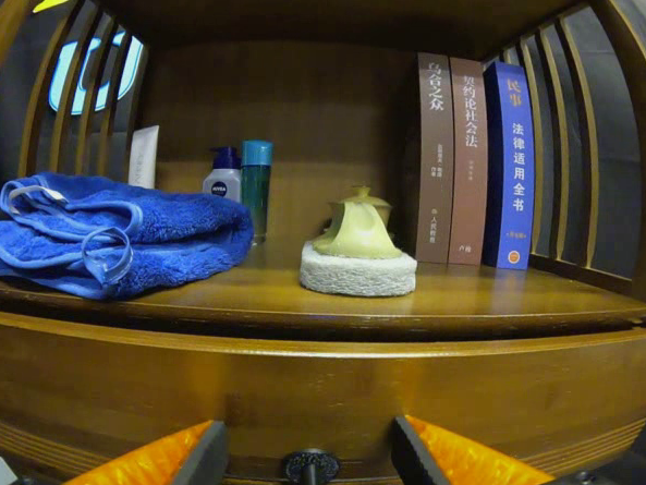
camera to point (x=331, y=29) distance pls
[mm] approximately 434 mm
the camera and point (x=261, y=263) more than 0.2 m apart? yep
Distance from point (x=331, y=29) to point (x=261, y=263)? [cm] approximately 41.1 cm
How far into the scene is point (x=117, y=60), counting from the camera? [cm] approximately 35.7 cm
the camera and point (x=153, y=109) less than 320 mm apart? nope
